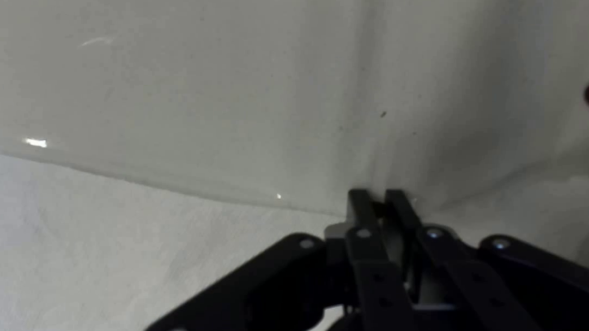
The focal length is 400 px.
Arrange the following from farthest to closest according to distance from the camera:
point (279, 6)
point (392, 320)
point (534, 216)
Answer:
1. point (534, 216)
2. point (279, 6)
3. point (392, 320)

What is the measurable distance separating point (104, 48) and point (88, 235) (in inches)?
3.17

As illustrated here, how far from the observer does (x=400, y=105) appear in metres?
0.159

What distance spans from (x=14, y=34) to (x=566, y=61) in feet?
0.682

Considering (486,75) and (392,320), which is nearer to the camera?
(392,320)

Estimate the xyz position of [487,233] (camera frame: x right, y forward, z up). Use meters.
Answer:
(0.087, 0.177, -0.031)

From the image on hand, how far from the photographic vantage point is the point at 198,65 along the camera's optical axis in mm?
154

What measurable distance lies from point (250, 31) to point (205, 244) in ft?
0.302

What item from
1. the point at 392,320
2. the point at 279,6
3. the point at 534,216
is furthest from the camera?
the point at 534,216

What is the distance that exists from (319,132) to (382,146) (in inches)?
1.07

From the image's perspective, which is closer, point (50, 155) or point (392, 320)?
point (392, 320)

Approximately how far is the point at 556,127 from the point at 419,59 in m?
0.065

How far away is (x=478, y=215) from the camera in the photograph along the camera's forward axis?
17.4 cm

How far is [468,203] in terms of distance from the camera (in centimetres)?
17.2

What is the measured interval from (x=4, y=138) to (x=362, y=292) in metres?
0.156

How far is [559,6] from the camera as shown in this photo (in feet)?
0.486

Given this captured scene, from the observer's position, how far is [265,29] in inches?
5.91

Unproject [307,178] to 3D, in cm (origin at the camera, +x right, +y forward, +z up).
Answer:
(0.5, 16.9, -0.5)

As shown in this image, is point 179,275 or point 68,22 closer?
point 68,22

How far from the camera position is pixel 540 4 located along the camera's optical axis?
0.148 m

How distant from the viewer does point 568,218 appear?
0.174m

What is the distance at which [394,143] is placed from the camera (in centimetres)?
16.4

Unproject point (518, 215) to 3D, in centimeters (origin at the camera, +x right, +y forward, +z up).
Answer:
(9.9, 17.4, -2.2)
